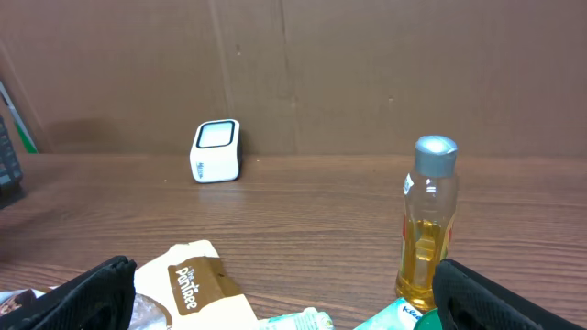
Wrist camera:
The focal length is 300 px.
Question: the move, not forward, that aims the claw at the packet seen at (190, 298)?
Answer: Left: 10.4 centimetres; down: 18.0 centimetres

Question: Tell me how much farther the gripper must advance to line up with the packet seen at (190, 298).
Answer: 14.5 centimetres

